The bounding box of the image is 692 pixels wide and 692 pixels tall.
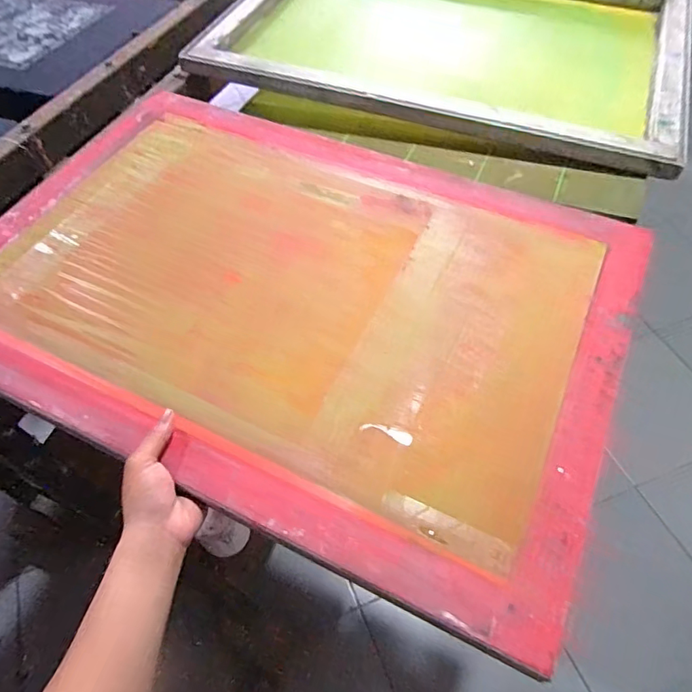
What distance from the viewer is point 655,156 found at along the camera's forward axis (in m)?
0.665

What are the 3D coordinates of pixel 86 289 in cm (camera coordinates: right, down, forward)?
(-27.2, -5.8, 52.4)

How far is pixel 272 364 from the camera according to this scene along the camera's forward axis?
0.487 meters

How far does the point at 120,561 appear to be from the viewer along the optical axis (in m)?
0.356

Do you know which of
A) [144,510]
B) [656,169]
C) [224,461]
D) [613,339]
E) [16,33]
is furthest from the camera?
[16,33]

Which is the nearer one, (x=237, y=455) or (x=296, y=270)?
(x=237, y=455)

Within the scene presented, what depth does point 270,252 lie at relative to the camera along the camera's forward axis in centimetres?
55.9

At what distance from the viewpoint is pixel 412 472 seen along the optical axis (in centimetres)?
41.2

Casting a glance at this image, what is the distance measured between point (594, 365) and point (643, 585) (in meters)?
1.076

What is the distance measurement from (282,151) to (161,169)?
0.151 metres

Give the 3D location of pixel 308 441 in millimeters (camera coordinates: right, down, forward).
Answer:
(-34, 84, 436)

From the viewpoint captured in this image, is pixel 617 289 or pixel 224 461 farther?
pixel 617 289

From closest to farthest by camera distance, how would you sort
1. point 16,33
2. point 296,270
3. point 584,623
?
point 296,270 < point 16,33 < point 584,623

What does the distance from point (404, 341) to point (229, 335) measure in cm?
17.4

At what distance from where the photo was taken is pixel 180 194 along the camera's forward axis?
605mm

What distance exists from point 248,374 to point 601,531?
120.6 centimetres

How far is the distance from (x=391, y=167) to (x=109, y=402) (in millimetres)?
422

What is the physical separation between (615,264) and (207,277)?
428mm

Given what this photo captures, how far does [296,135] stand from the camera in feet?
2.222

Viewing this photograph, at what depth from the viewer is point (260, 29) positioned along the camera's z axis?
87.6 cm

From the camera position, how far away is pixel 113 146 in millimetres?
652

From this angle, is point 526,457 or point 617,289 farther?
point 617,289

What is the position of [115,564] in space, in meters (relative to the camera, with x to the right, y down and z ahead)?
(-0.169, 0.160, 0.356)
